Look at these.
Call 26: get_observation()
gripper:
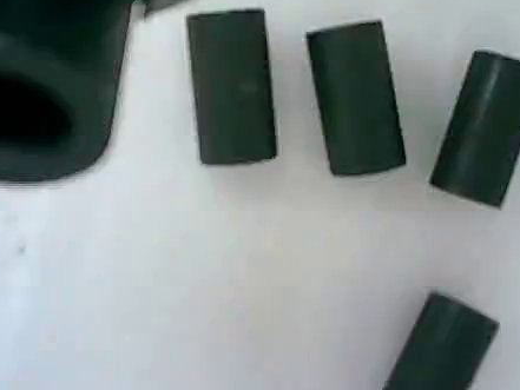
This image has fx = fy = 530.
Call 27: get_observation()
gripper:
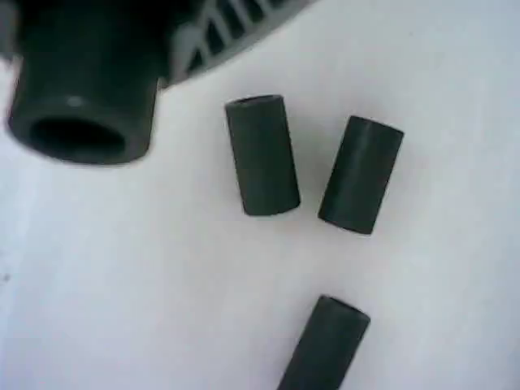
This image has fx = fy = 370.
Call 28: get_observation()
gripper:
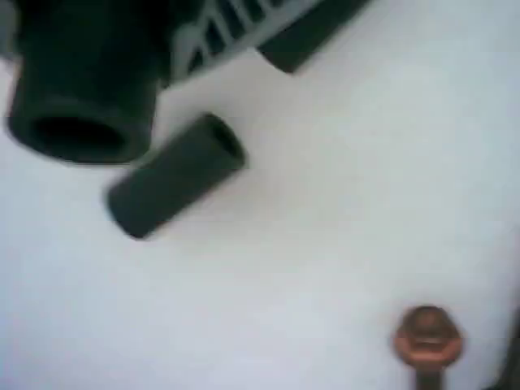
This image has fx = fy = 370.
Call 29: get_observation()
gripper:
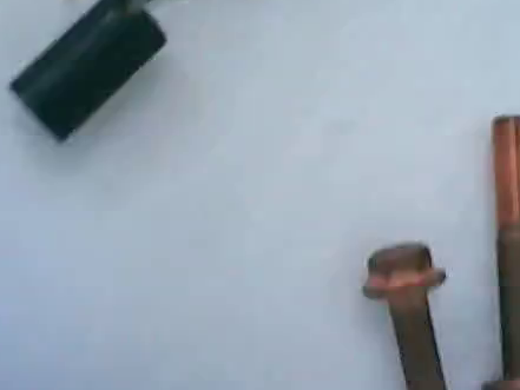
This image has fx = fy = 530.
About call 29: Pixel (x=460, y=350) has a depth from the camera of 276 mm.
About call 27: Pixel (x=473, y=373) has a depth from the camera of 226 mm.
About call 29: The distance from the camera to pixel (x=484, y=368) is 275 mm.
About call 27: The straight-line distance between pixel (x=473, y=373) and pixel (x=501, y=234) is 90 mm.
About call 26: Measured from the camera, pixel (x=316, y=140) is 279 mm away.
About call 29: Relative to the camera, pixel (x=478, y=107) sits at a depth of 277 mm.
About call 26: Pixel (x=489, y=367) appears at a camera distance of 263 mm.
